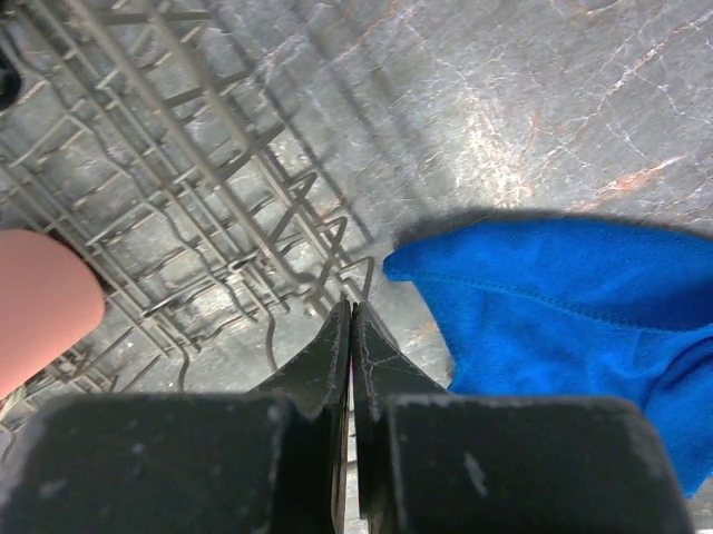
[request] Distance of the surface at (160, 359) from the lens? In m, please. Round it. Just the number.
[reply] 0.34
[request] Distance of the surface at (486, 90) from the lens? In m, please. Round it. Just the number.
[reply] 0.21
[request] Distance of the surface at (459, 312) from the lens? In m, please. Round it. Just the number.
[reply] 0.26
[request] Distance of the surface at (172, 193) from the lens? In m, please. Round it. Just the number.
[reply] 0.26
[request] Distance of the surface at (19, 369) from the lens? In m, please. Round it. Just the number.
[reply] 0.25
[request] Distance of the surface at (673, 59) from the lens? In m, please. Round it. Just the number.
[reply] 0.19
